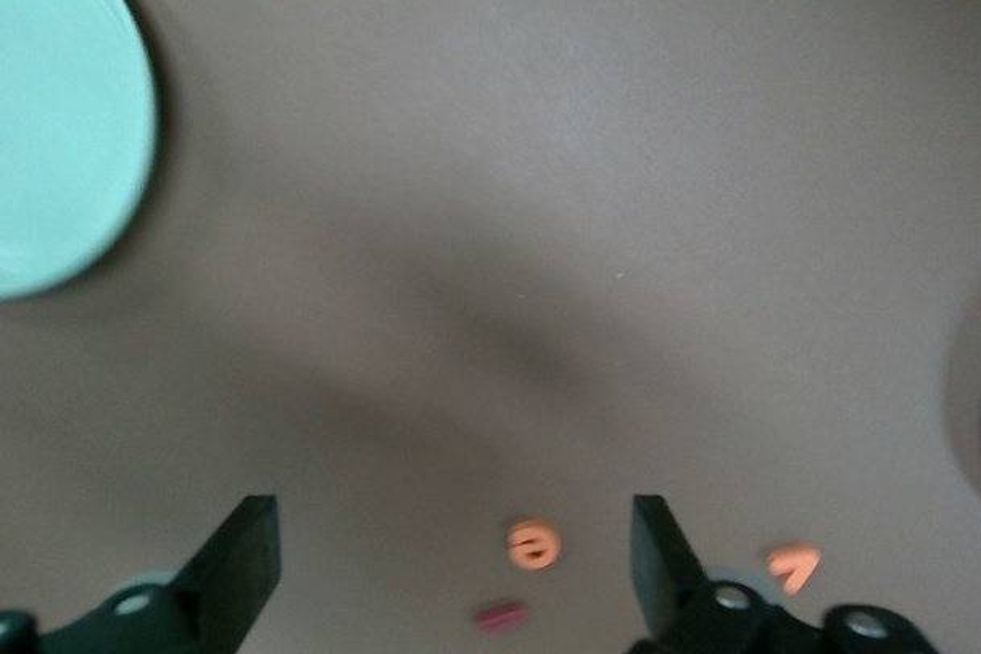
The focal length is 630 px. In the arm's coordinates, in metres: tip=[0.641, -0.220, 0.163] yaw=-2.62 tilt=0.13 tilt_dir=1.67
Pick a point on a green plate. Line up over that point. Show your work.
Green plate: at (65, 107)
Going straight down, the gripper lands at: (491, 326)
Offset right in the picture: about -0.216 m
Offset up in the picture: about 0.118 m
Picture right, in the arm's axes = (cos(yaw), sin(yaw)) = (cos(-2.62), sin(-2.62)) = (-0.867, -0.498)
Picture up, in the arm's axes = (-sin(yaw), cos(yaw)) = (0.498, -0.867)
Move = offset right * picture right + offset up * picture up = -0.216 * (-0.867, -0.498) + 0.118 * (0.498, -0.867) = (0.246, 0.005) m
Goal = tip + move = (0.641, -0.220) + (0.246, 0.005) = (0.887, -0.215) m
Distance to move = sqrt(0.246^2 + 0.005^2) = 0.246 m
Lined up already (within 0.02 m)? 0.246 >= 0.02, so no
